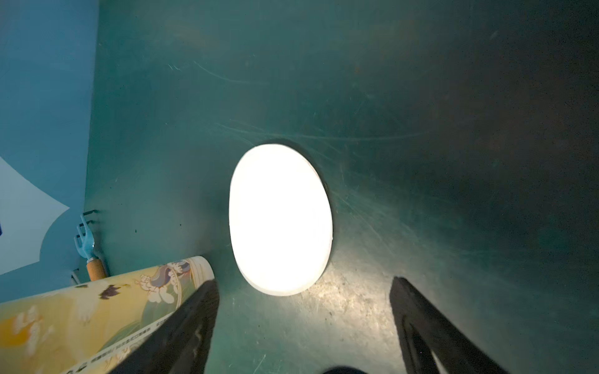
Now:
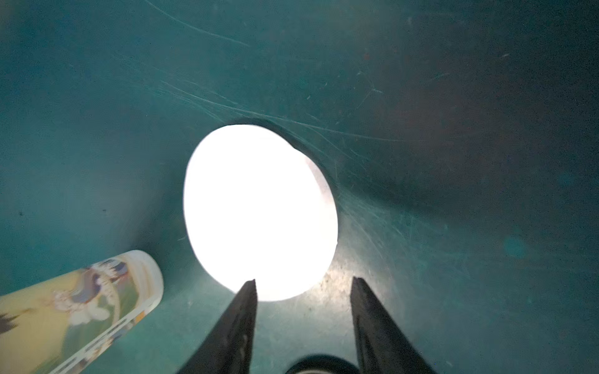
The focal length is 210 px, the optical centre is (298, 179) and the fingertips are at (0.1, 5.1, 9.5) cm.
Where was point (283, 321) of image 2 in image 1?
[307, 325]
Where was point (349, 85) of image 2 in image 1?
[346, 97]
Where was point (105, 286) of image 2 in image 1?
[173, 277]
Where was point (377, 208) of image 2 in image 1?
[384, 206]
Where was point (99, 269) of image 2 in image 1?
[171, 266]
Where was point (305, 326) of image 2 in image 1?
[327, 332]
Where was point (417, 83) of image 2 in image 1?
[406, 82]
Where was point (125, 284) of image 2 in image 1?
[187, 279]
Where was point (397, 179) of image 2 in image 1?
[399, 175]
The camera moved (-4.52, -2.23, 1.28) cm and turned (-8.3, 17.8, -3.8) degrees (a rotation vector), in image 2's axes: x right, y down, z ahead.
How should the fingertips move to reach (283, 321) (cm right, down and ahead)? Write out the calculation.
Match in image 1: (307, 325)
Lens distortion: small
With the camera's turn undone = (307, 325) rotated by (8.3, -17.8, 3.8) degrees = (234, 287)
Parallax in x = 234 - 283 = -49 px
Pixels from centre = 234 - 298 = -64 px
Depth = (focal length × move right - pixels from centre × move ahead) / parallax = (210 × (-4.52) - (-64) × 1.28) / (-49) = (-949.2 - (-81.92)) / (-49) = -867.28 / (-49) = 17.7 cm
Right of the camera ≈ -1.3 cm
Down from the camera ≈ 11.2 cm
From the fingertips = (right, down, depth) - fingertips = (-1.3, 11.2, 17.7) - (0.1, 5.1, 9.5) = (-1.4, 6.1, 8.2) cm
Would closing now pinch that exact spot? no
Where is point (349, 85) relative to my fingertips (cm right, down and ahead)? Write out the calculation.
Match in image 1: (346, 97)
Lens distortion: small
With the camera's turn undone = (346, 97) rotated by (8.3, -17.8, 3.8) degrees = (287, 64)
Parallax in x = 287 - 349 = -62 px
Pixels from centre = 287 - 298 = -11 px
Depth = (focal length × move right - pixels from centre × move ahead) / parallax = (210 × (-4.52) - (-11) × 1.28) / (-62) = (-949.2 - (-14.08)) / (-62) = -935.12 / (-62) = 15.1 cm
Right of the camera ≈ 3.6 cm
Down from the camera ≈ -6.3 cm
From the fingertips = (right, down, depth) - fingertips = (3.6, -6.3, 15.1) - (0.1, 5.1, 9.5) = (3.5, -11.4, 5.6) cm
Would closing now pinch that exact spot? no
